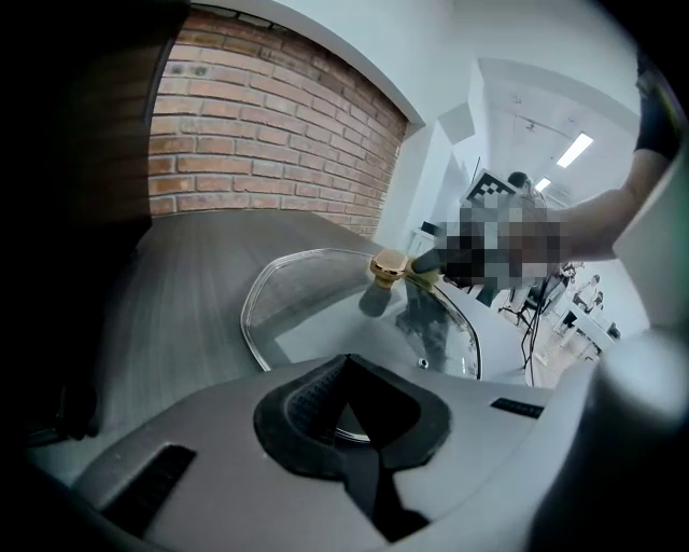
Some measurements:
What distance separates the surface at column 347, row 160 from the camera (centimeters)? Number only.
68.6
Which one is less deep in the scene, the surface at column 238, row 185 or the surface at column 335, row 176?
surface at column 238, row 185
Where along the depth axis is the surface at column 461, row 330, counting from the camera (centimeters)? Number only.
18.8
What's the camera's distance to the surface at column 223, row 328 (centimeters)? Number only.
12.9
